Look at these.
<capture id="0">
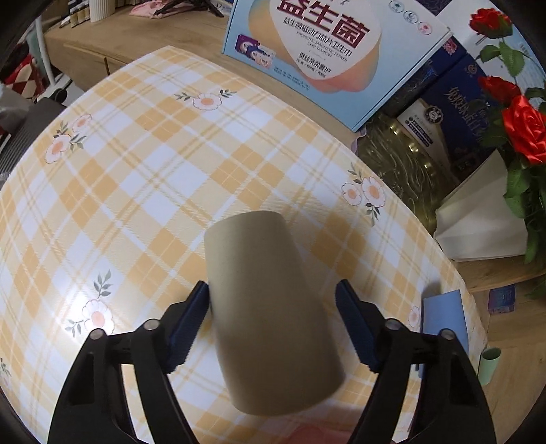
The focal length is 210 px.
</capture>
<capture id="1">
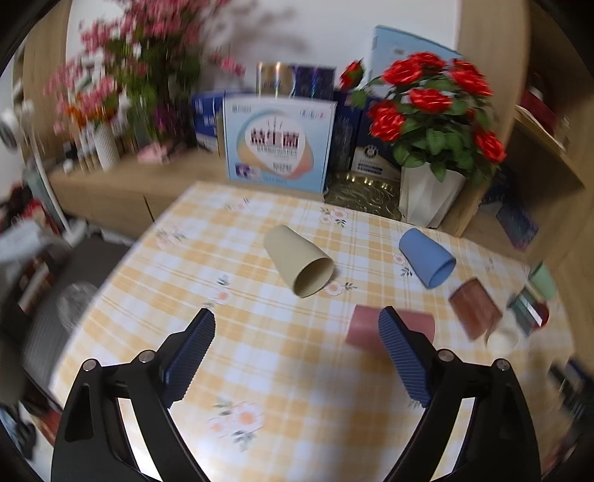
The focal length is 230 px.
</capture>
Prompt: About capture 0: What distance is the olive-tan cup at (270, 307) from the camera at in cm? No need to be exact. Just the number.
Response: 9

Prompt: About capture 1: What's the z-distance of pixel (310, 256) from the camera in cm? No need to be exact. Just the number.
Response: 30

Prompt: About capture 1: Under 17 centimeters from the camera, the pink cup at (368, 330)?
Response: No

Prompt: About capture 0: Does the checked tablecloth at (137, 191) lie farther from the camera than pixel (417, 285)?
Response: No

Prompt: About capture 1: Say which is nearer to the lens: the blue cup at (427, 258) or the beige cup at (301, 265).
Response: beige cup

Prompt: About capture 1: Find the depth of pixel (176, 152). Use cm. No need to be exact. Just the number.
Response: 75

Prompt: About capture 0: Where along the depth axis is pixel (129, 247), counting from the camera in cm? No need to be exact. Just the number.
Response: 13

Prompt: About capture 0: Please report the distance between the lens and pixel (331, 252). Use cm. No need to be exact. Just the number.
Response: 18

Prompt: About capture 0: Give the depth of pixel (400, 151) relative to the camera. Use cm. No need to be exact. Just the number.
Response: 33

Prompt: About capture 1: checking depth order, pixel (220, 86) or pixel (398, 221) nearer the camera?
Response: pixel (398, 221)

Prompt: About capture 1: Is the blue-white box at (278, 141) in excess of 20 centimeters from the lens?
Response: Yes

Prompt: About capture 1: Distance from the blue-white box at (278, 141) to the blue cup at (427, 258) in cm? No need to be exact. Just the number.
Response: 42

